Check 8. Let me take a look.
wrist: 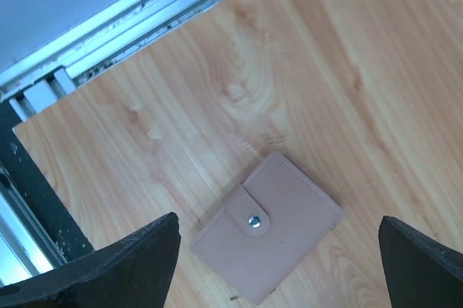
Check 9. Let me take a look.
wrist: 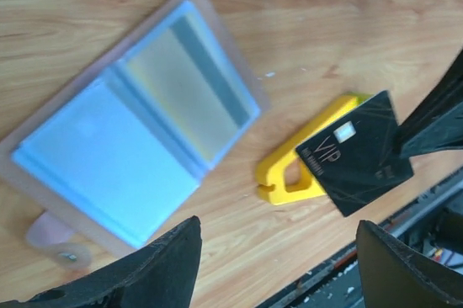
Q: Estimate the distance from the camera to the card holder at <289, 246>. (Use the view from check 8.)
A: About 29.7 centimetres.
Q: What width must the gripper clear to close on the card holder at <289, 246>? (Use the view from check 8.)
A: 10.5 centimetres
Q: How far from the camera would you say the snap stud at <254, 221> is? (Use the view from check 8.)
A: About 28.6 centimetres from the camera.
